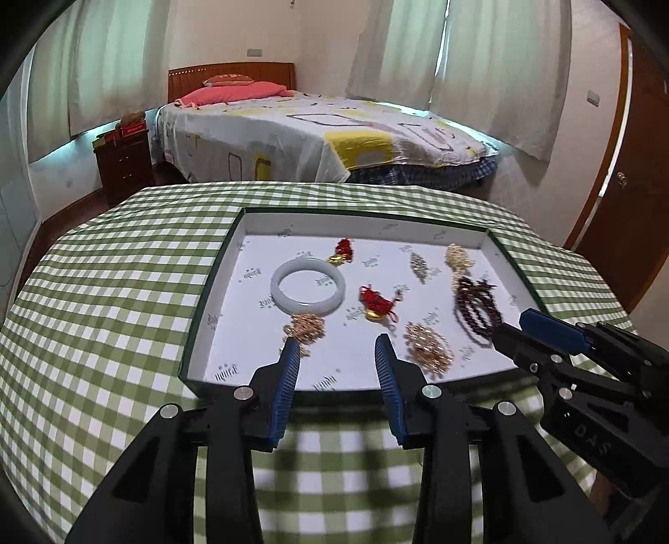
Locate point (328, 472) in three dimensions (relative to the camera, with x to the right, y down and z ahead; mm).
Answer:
(-7, 120, 127)

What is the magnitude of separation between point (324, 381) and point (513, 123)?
69.00 inches

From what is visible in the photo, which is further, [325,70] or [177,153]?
[325,70]

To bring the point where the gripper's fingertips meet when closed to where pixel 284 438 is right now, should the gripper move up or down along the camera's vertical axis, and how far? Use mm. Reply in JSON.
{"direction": "down", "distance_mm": 68}

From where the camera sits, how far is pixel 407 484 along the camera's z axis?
12.3 centimetres

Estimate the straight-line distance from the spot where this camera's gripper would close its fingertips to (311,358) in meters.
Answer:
0.065

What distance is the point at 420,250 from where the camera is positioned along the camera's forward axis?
30.8 cm

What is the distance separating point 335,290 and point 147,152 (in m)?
2.036

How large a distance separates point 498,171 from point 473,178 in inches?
13.97

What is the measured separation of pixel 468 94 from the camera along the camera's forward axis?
1150 millimetres

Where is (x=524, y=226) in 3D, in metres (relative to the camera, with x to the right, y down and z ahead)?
(0.450, -0.130, 0.493)

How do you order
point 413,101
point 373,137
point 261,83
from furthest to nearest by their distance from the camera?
1. point 261,83
2. point 413,101
3. point 373,137

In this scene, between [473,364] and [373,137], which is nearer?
[473,364]

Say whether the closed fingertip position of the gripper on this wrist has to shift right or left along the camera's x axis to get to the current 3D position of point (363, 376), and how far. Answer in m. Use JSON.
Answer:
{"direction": "right", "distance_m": 0.019}

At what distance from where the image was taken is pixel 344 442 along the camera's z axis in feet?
0.472

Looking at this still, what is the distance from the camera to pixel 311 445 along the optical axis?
0.140m

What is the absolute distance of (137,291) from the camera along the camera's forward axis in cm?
20.9

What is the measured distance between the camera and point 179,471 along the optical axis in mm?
42

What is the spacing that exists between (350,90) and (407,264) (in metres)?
2.158

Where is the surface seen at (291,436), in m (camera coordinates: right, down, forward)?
(-0.031, 0.102, 0.143)

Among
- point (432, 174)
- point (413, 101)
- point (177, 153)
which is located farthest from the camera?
point (413, 101)

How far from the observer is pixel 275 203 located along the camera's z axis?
36.4cm

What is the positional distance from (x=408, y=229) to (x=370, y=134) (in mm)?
380

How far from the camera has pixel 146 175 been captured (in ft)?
4.726

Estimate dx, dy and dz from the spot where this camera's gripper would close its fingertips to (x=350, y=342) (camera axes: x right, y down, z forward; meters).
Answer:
(0.010, 0.015, 0.071)

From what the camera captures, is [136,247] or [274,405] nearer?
[274,405]

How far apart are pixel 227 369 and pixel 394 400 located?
0.140 metres
